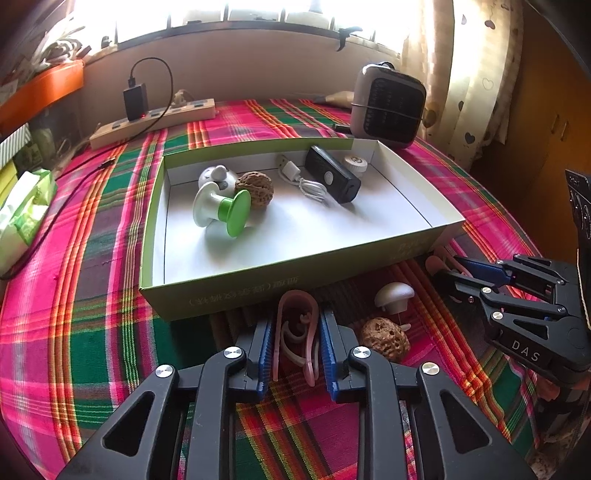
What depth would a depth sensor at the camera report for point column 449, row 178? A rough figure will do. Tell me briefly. 299 mm or so.
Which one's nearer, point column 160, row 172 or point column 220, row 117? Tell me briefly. Point column 160, row 172, by the look of it.
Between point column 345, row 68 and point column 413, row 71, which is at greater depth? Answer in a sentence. Point column 345, row 68 is further away.
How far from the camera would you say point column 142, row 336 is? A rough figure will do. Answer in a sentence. It's 105 mm away.
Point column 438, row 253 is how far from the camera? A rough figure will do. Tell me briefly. 169 mm.
